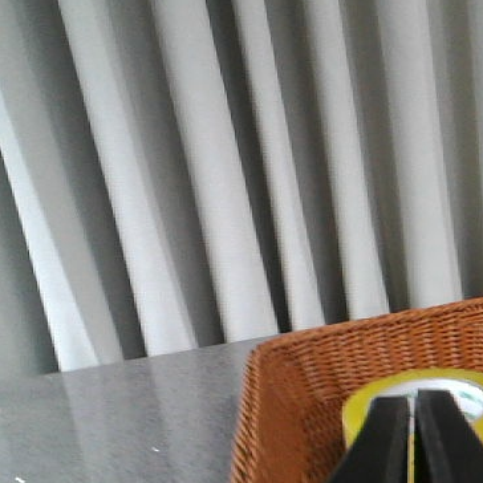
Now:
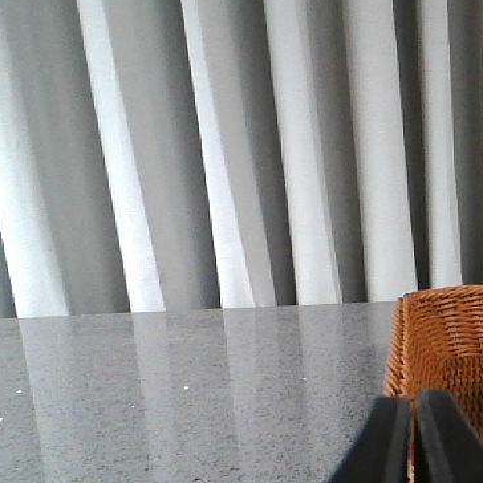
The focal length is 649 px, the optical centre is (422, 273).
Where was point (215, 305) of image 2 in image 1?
[54, 369]
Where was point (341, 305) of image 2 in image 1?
[196, 352]
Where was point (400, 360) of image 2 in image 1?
[248, 432]
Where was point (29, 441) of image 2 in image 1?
out of view
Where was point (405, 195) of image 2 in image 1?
[251, 229]
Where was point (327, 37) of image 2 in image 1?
[143, 72]
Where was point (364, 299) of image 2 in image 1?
[221, 338]
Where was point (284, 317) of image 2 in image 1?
[132, 374]
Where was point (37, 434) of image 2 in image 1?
out of view
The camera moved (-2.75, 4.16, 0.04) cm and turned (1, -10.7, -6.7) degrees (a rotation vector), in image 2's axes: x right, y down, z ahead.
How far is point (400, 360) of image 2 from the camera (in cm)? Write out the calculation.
In image 1: (248, 432)
Lens distortion: small
Corrected for the turn = (248, 432) rotated by (-1, 10.7, 6.7) degrees = (355, 425)
Parallax in y = 425 - 360 = 65 px
Pixels from centre = 425 - 273 = 152 px
Depth = (focal length × move down - pixels from centre × move ahead) / parallax = (649 × 4.16 - 152 × 0.04) / 65 = (2699.84 - 6.08) / 65 = 2693.76 / 65 = 41.4 cm
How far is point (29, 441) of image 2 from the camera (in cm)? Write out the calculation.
In image 1: out of view, so can't triangulate
Depth ≈ 48.6 cm
